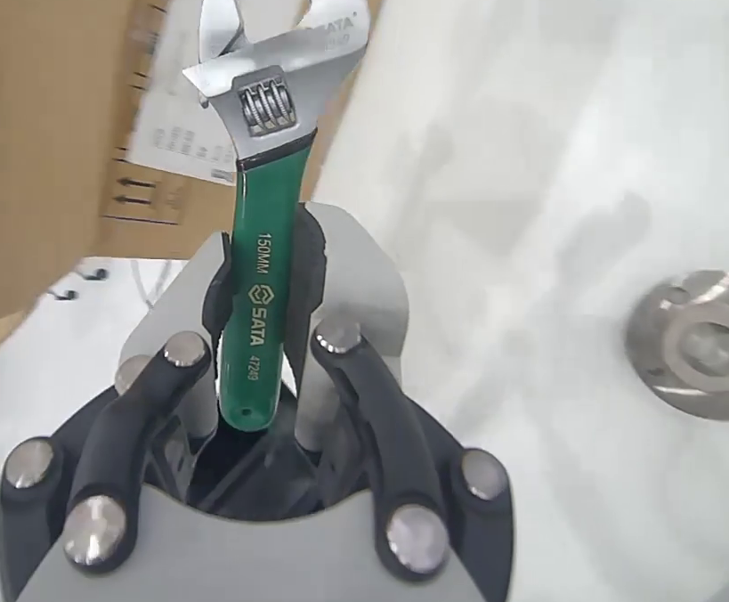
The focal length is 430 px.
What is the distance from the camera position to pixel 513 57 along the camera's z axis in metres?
0.224

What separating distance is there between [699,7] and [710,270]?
10.7cm

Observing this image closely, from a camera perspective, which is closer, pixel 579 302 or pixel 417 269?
pixel 579 302

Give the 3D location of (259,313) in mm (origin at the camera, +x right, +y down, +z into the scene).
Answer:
(-30, 4, 116)

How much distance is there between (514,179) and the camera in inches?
9.04

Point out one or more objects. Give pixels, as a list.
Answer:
- adjustable wrench (270, 179)
- white label (175, 81)

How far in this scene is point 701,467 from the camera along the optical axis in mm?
193

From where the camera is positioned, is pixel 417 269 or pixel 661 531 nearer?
pixel 661 531

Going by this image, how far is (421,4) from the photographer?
250 millimetres

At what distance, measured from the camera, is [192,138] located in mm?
213

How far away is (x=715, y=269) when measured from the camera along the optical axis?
7.34 inches

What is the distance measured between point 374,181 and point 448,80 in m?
0.074

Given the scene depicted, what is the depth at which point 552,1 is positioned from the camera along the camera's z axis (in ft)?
0.689

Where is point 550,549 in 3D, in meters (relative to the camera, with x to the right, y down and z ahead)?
(0.084, 0.115, 0.228)

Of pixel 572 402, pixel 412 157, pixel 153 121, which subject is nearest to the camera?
pixel 153 121

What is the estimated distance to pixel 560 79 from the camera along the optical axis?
0.212 metres

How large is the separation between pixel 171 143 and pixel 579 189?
203 millimetres

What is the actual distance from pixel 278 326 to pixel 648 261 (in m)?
0.164
